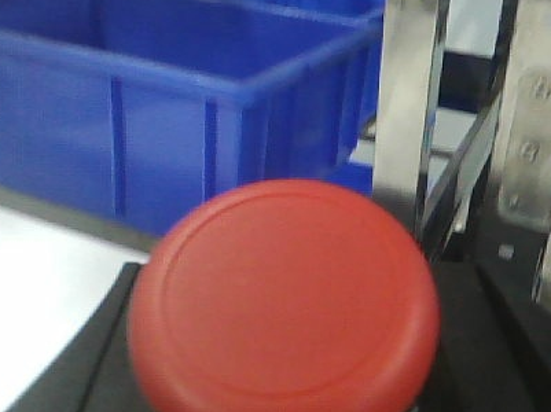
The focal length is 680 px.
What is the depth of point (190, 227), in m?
0.097
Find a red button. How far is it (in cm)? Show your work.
Position in the image: (286, 319)
Opposite edges: (133, 356), (433, 290)
Span in pixels = √((433 - 133)² + (356 - 290)²) = 307 px
Real span ≈ 3.8 cm
Depth = focal length × real span / span in pixels = 680 × 3.8 / 307 = 8.4 cm
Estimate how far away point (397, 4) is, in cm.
46.1
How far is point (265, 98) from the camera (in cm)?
56.3
